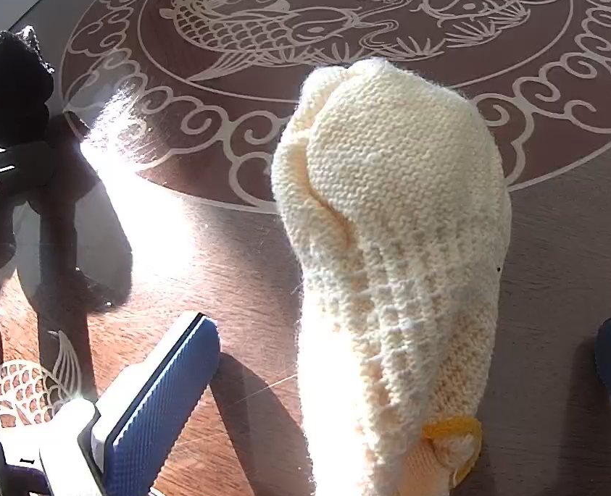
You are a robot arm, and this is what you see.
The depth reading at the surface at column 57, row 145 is 18.6 cm.
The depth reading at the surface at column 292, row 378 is 11.8 cm.
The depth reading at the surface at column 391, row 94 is 7.1 cm.
